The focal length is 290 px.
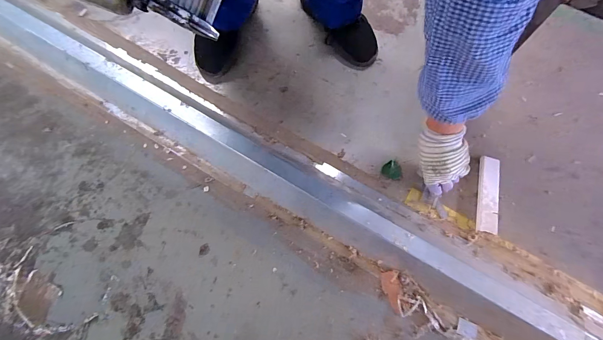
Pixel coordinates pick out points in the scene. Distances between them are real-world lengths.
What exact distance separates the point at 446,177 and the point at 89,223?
611 millimetres

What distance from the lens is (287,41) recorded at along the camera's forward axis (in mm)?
674

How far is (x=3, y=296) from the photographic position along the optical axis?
17.64 inches

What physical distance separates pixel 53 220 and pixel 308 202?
17.37 inches

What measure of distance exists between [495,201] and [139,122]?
68.7cm

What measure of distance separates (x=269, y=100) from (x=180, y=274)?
368 millimetres

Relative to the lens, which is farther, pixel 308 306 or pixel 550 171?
pixel 550 171

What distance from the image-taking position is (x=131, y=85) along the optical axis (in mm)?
564

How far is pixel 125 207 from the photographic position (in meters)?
0.511

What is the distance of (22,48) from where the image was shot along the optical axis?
0.635m

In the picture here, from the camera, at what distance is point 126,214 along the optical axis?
1.662ft

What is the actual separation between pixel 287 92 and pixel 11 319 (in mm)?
593

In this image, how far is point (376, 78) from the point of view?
64.2cm

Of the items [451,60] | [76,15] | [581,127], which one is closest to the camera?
[451,60]

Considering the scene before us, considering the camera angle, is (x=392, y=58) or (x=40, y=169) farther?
(x=392, y=58)

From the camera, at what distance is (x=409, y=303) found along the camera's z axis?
1.517 ft

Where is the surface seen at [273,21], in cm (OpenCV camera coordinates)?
(-6.6, -35.1, 68.6)

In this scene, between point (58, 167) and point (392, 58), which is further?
point (392, 58)

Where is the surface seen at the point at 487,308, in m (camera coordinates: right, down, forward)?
(0.283, 0.210, 0.441)

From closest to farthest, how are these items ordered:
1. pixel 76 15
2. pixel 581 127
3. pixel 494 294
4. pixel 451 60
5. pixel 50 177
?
pixel 451 60 → pixel 494 294 → pixel 50 177 → pixel 581 127 → pixel 76 15

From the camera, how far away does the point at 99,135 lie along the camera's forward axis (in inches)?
22.15

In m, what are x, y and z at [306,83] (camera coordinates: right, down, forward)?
(0.012, -0.189, 0.631)

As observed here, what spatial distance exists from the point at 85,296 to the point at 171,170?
235 millimetres
